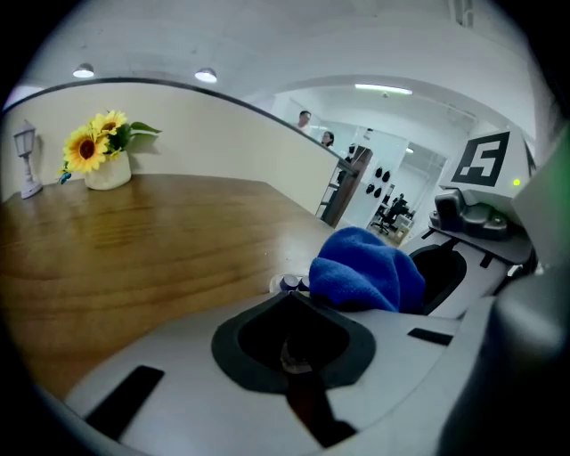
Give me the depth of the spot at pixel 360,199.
297 centimeters
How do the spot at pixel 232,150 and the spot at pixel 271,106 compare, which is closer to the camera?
The spot at pixel 232,150
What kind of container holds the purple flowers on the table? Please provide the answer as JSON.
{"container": "pale pot", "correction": "The flowers are yellow, not purple."}
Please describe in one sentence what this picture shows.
A fisheye view from a gripper shows a bundled blue cloth at its jaws above a wooden table with potted flowers and a small lamp-post ornament, with an office area in the background.
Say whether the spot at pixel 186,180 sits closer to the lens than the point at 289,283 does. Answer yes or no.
No
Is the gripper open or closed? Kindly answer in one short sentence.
The gripper is open, with its jaws apart.
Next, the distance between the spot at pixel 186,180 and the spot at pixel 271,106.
332 centimeters
